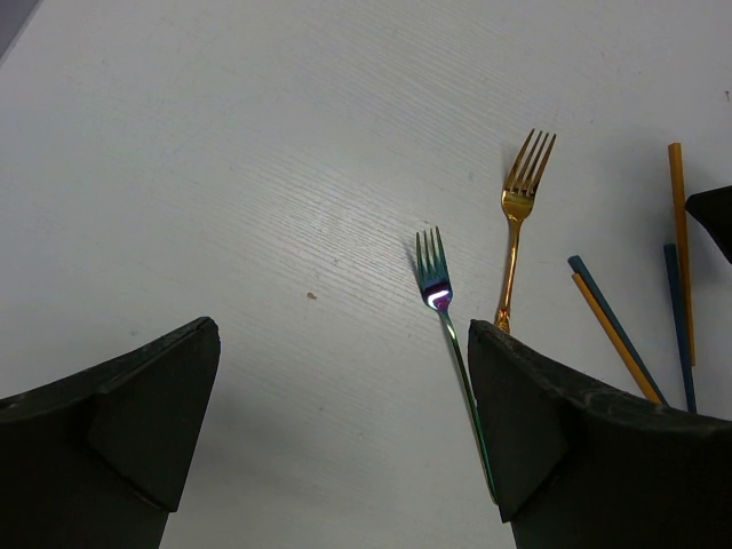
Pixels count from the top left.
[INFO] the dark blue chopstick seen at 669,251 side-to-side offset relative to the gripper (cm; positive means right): 26
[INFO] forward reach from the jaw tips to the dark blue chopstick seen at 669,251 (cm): 17
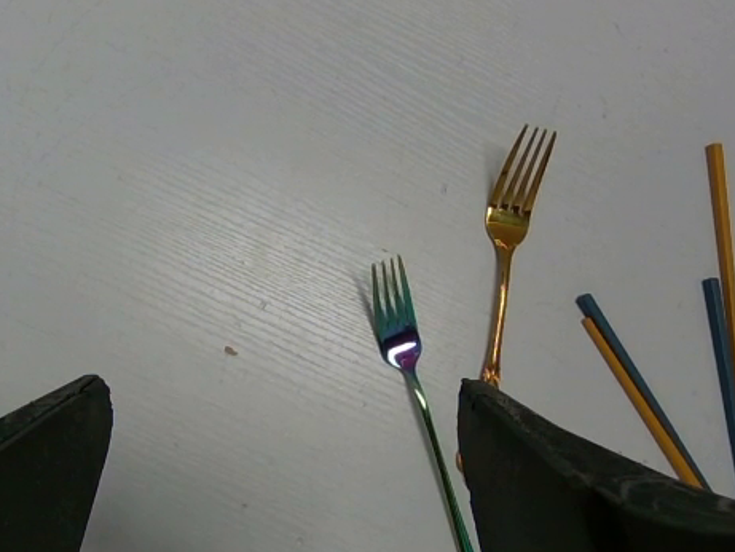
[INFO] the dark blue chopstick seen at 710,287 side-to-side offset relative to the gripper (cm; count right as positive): 25
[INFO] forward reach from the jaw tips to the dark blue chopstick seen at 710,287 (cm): 18
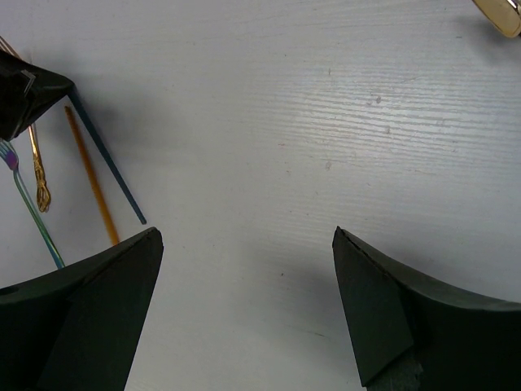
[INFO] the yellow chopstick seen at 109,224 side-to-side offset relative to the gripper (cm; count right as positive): -15
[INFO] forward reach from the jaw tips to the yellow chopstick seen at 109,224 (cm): 11
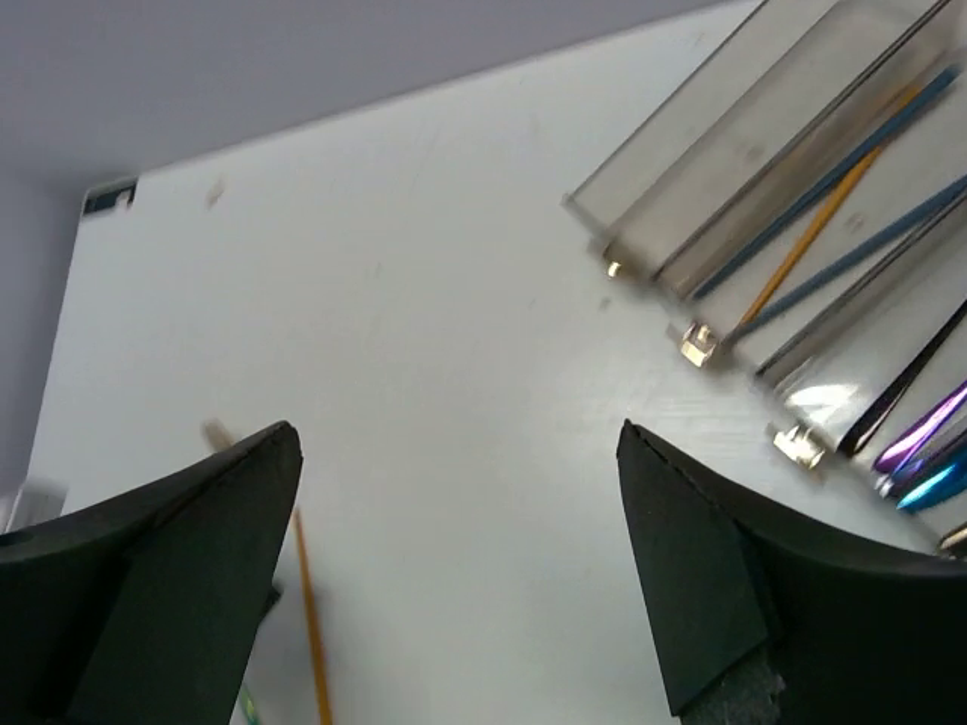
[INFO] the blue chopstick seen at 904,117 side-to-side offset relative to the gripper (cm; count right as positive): 25
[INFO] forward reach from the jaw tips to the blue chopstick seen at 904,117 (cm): 26
